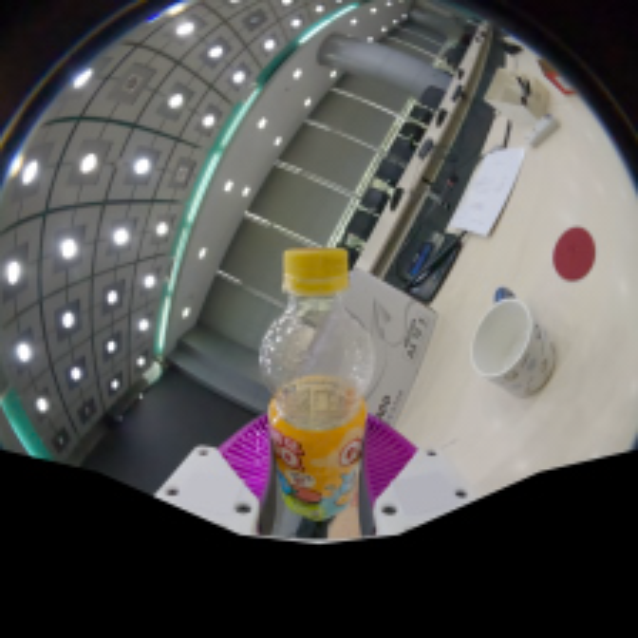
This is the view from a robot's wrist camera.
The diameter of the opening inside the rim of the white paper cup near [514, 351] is 0.09 m.
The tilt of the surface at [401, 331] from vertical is 2°.
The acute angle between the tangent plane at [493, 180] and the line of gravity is 88°.
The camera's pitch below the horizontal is 4°.
